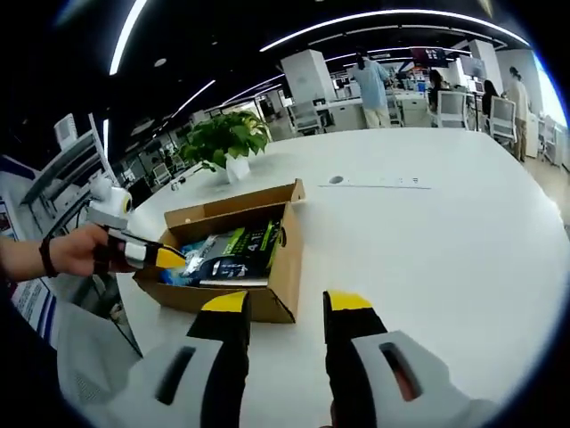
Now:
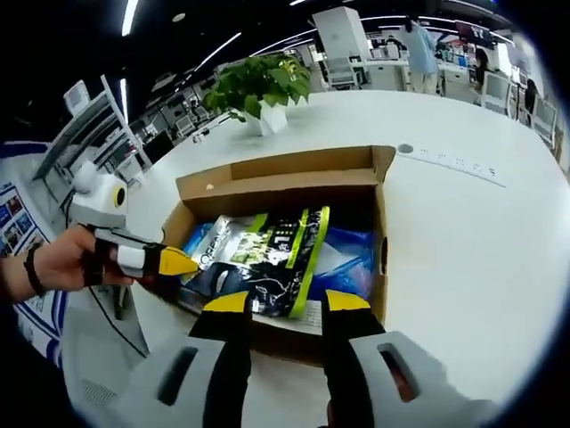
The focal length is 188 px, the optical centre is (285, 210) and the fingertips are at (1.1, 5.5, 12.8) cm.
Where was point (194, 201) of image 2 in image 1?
[177, 229]
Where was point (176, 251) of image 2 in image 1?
[170, 249]
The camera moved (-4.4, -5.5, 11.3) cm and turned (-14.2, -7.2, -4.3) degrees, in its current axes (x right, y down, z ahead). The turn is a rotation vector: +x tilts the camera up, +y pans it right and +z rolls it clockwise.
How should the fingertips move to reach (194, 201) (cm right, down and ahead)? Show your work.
In image 1: (177, 229)
Lens distortion: too large to triangulate
Depth by eye ≈ 27.0 cm
Right of the camera ≈ -14.3 cm
Down from the camera ≈ -1.4 cm
Offset = (right, down, depth) − fingertips = (-14.3, -1.4, 27.0) − (1.1, 5.5, 12.8) = (-15.4, -6.9, 14.2) cm
Is that point where the fingertips would close? no
